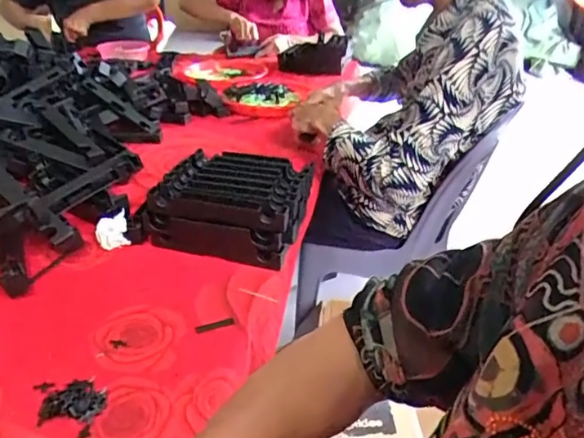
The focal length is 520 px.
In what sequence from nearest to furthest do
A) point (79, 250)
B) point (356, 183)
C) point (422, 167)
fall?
point (79, 250), point (422, 167), point (356, 183)

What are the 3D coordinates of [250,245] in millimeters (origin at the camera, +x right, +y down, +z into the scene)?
(-57, 36, 717)

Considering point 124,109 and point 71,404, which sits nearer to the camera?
point 71,404

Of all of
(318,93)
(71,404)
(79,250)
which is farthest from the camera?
(318,93)

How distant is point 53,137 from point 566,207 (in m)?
0.891

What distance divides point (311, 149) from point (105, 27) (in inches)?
44.58

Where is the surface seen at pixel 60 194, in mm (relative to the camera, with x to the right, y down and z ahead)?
(-349, -36, 786)

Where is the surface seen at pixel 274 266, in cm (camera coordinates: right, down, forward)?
(-2.4, 6.7, 72.7)

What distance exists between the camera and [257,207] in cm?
72.3

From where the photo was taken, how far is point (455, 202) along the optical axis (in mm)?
1057

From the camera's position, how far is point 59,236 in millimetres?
716

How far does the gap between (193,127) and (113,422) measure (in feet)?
2.647

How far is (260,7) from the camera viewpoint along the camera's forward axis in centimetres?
169.2

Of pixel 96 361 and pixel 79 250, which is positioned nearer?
pixel 96 361

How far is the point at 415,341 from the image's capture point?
32.7cm

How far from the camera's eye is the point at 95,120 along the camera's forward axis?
1.089m

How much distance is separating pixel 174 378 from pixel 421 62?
2.430 feet

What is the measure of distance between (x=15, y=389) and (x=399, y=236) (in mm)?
771

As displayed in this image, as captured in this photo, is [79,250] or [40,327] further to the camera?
[79,250]

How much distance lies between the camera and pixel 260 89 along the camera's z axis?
136.5 cm

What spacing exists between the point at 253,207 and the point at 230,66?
1.080 meters

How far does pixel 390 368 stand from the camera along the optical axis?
1.113ft

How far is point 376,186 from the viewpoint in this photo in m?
0.868
